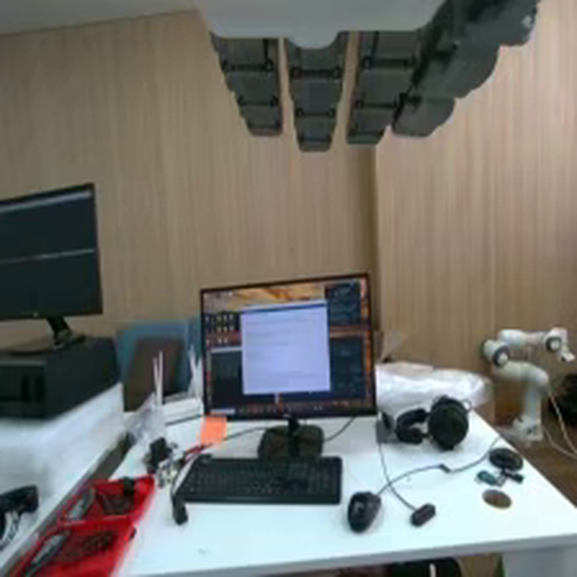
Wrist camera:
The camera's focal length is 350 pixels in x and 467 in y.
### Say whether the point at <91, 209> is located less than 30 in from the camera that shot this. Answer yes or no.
No.

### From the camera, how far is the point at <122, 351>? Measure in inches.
Around 99.5 in.

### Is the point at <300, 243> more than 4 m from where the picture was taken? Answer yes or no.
No.

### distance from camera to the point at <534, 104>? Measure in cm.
Around 248.6 cm.

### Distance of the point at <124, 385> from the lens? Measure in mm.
Around 2344 mm.

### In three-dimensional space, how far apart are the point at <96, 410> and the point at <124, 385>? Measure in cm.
Around 127.2 cm.

